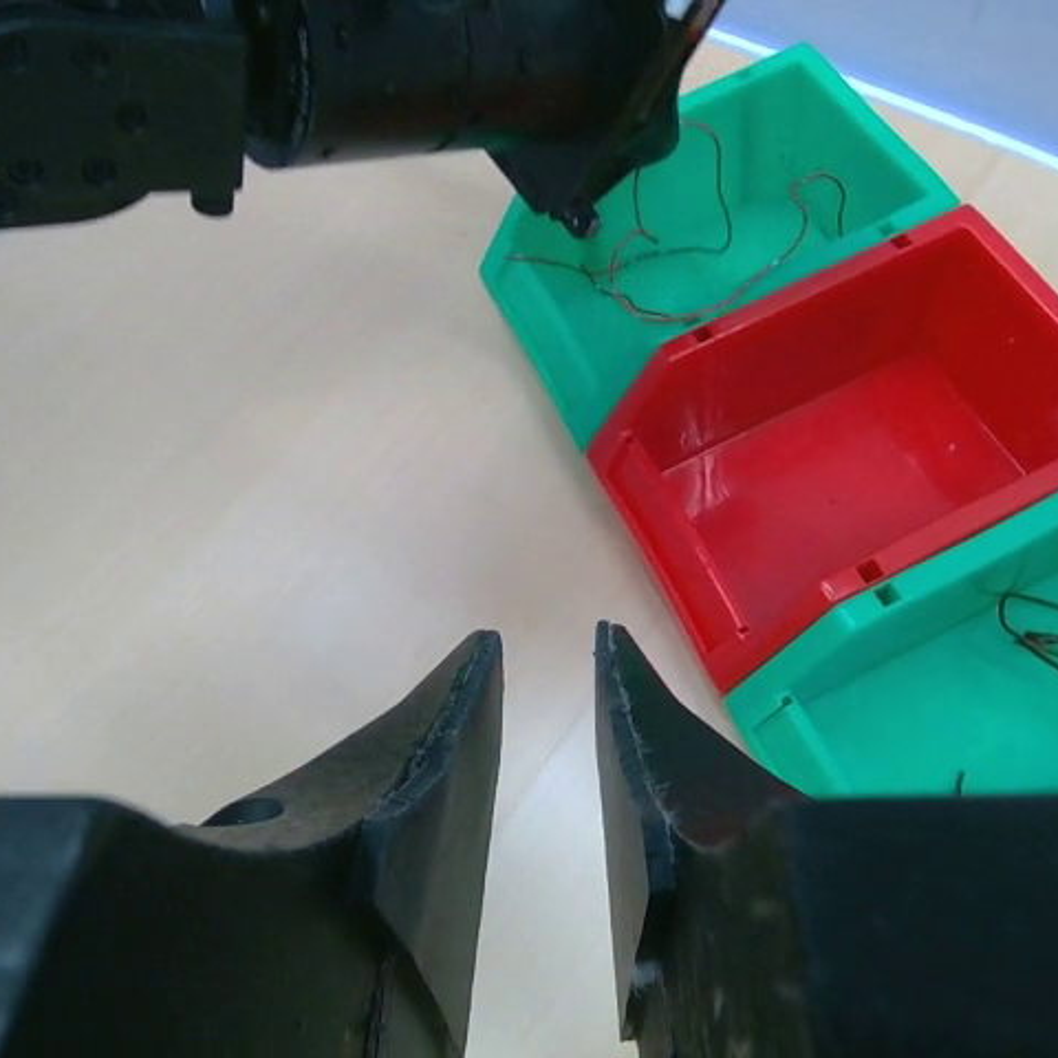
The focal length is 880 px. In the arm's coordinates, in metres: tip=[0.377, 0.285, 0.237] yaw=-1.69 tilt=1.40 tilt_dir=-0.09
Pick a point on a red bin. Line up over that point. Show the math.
Red bin: pixel (860, 439)
Where the gripper would land: (632, 859)
Gap right in the image: about 0.109 m
Gap up in the image: about 0.174 m
Image right, in the arm's axes = (cos(yaw), sin(yaw)) = (cos(-1.69), sin(-1.69)) = (-0.119, -0.993)
Image up, in the arm's axes = (-sin(yaw), cos(yaw)) = (0.993, -0.119)
Move = gap right * image right + gap up * image up = 0.109 * (-0.119, -0.993) + 0.174 * (0.993, -0.119) = (0.160, -0.129) m
Goal = tip + move = (0.377, 0.285) + (0.160, -0.129) = (0.537, 0.156) m
Distance to move = sqrt(0.160^2 + (-0.129)^2) = 0.206 m
Lined up before the move (within 0.02 m)? 0.206 >= 0.02, so no
